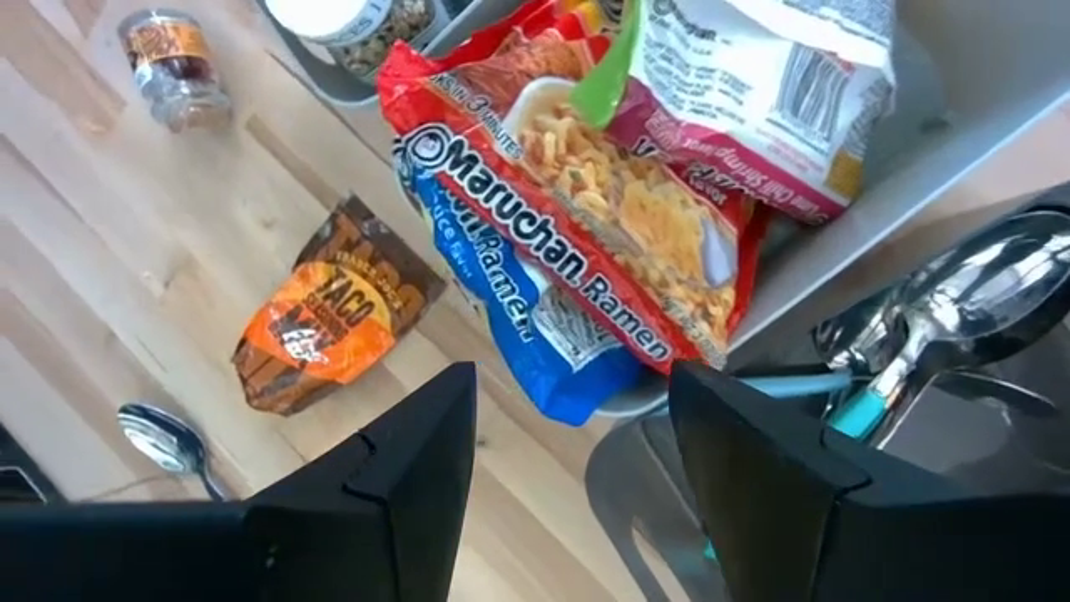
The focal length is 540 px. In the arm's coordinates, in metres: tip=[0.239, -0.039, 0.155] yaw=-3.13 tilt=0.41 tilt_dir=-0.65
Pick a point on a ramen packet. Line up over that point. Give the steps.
Ramen packet: pixel (575, 234)
Where the gripper would land: (635, 333)
Offset right in the picture ≈ -0.016 m
Offset up in the picture ≈ 0.031 m
Picture right, in the arm's axes = (cos(yaw), sin(yaw)) = (cos(-3.13), sin(-3.13)) = (-1.000, -0.012)
Picture up, in the arm's axes = (-sin(yaw), cos(yaw)) = (0.012, -1.000)
Move = offset right · picture right + offset up · picture up = -0.016 · (-1.000, -0.012) + 0.031 · (0.012, -1.000) = (0.016, -0.031) m
Goal = tip + move = (0.239, -0.039) + (0.016, -0.031) = (0.255, -0.070) m
Length of the move = √(0.016² + (-0.031)²) = 0.035 m
Already lined up (within 0.02 m)? 0.035 ≥ 0.02, so no
